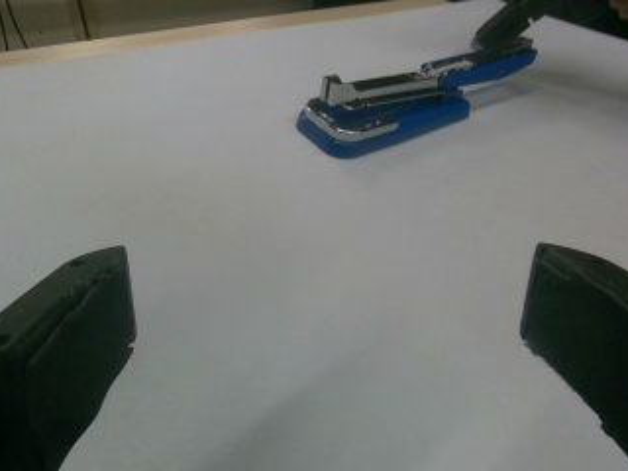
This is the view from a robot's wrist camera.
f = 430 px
Question: Tell me the distance between pixel column 24, row 91 and the stapler at column 403, row 97. A rough figure will do. Don't use digits.
Answer: twenty-seven centimetres

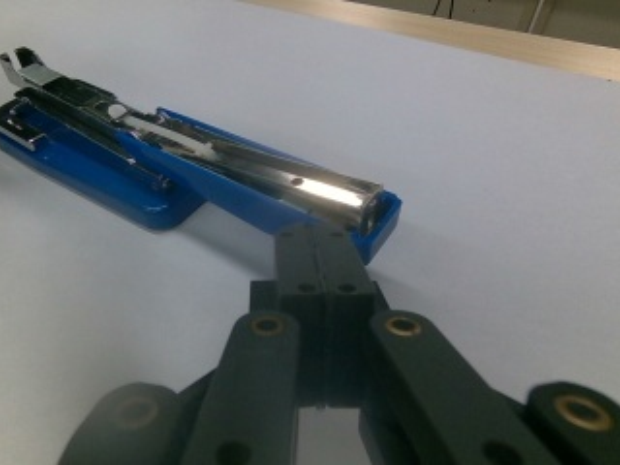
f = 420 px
Question: Tell me the distance between the stapler at column 190, row 165 and pixel column 256, row 43. A rough figure will do. Don't use digits.
Answer: eighteen centimetres

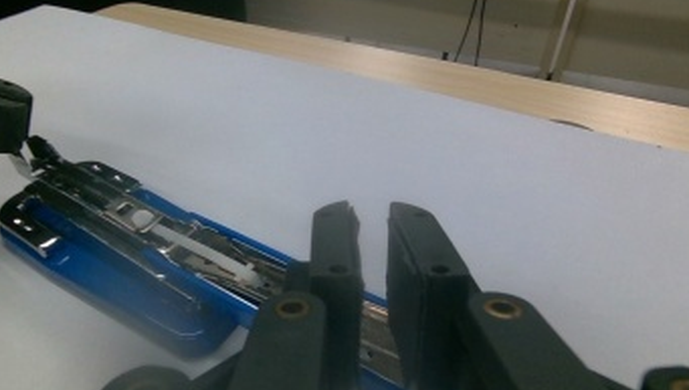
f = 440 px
Question: Tell me the distance between the stapler at column 124, row 243 and pixel column 669, row 108. A rough figure will do. Don't use digits.
Answer: thirty-seven centimetres

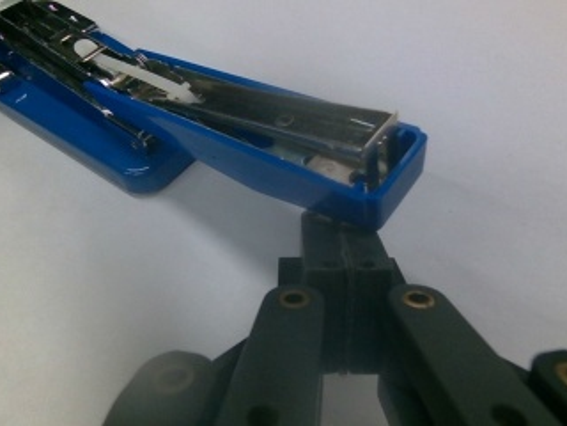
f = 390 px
Question: Tell me the distance between the blue top cover at column 277, row 167 and pixel column 415, row 210. A rough figure will do. Don't use digits.
Answer: seven centimetres

